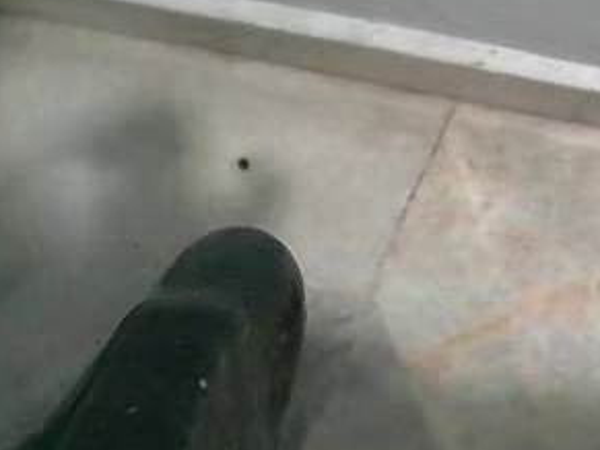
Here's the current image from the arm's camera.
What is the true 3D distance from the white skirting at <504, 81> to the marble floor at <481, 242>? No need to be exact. 5in
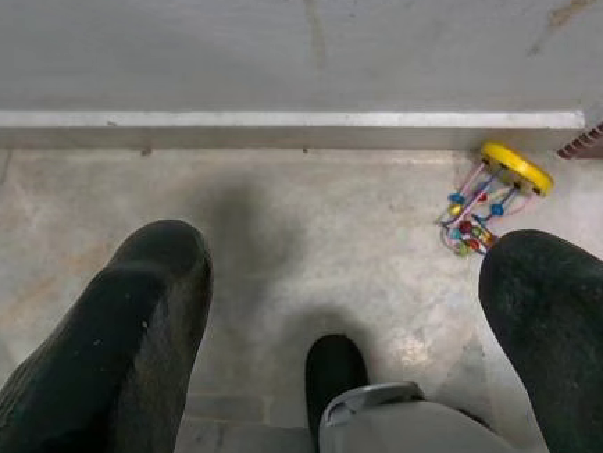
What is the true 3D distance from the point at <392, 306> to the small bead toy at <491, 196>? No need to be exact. 7in
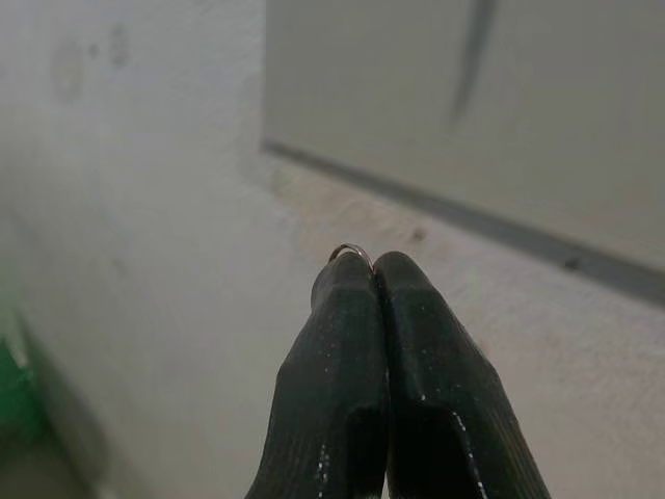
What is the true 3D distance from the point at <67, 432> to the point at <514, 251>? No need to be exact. 42in
